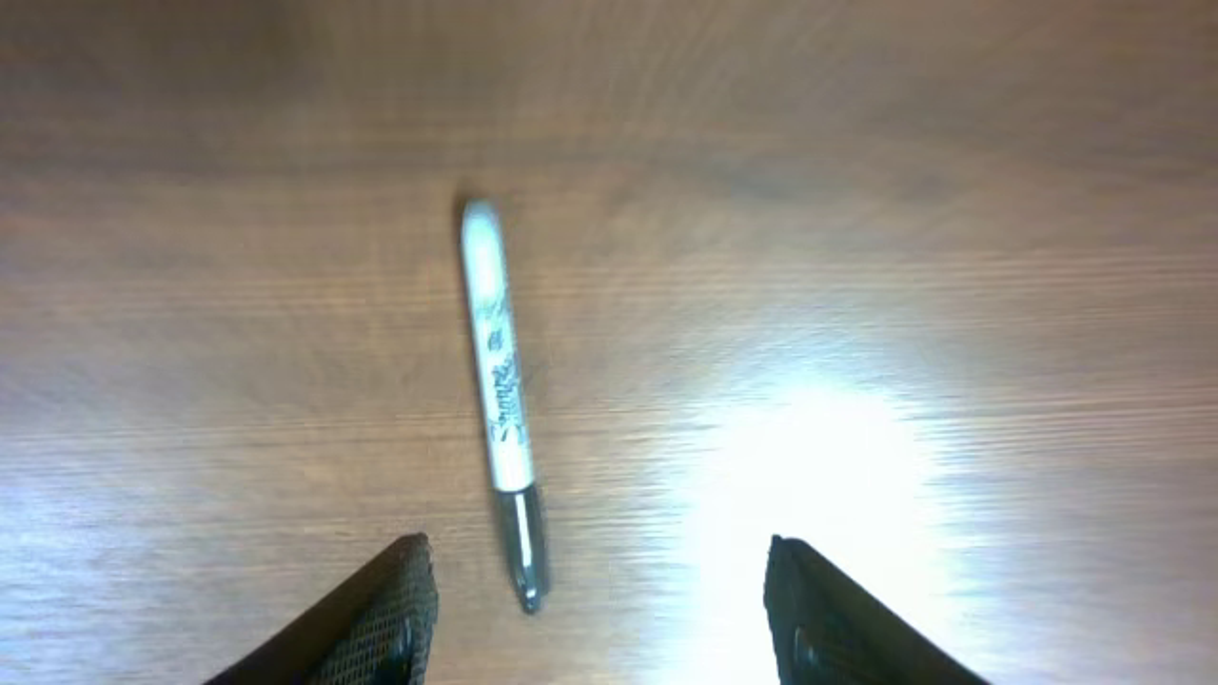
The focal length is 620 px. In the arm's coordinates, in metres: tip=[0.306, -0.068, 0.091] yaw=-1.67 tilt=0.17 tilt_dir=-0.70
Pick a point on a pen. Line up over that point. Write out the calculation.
Pen: at (497, 360)
Where the gripper would land: (573, 358)
Offset right in the image ≈ -0.022 m
Offset up in the image ≈ 0.002 m
Image right, in the arm's axes = (cos(yaw), sin(yaw)) = (cos(-1.67), sin(-1.67)) = (-0.099, -0.995)
Image up, in the arm's axes = (-sin(yaw), cos(yaw)) = (0.995, -0.099)
Move = offset right · image right + offset up · image up = -0.022 · (-0.099, -0.995) + 0.002 · (0.995, -0.099) = (0.004, 0.022) m
Goal = tip + move = (0.306, -0.068) + (0.004, 0.022) = (0.310, -0.046) m
Length of the move = √(0.004² + 0.022²) = 0.022 m
Lined up to begin with (within 0.02 m)? 0.022 ≥ 0.02, so no
